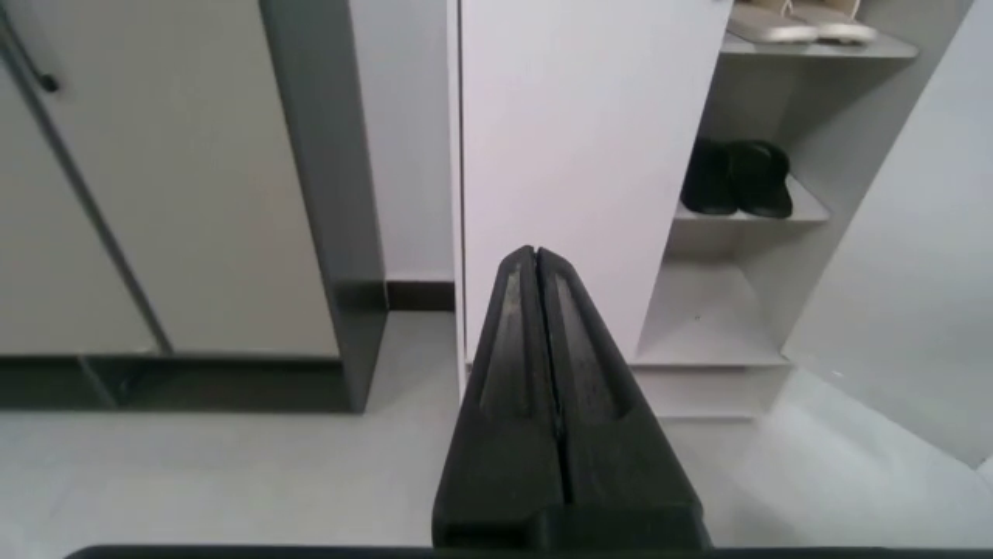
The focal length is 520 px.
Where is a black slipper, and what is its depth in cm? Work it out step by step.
Pixel: (761, 162)
Edge pixels: (729, 181), (783, 179)
Apparent span = √((783 − 729)² + (181 − 179)²) = 54 px
Real span ≈ 7.1 cm
Distance from the camera = focal length × real span ÷ apparent span = 520 × 7.1 ÷ 54 = 68.4 cm
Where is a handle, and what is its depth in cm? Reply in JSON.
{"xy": [47, 79], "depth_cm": 48.4}
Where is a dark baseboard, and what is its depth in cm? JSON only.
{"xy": [415, 295], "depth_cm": 96.8}
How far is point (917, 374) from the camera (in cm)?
59.6
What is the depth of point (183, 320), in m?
0.674
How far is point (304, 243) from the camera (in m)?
0.596
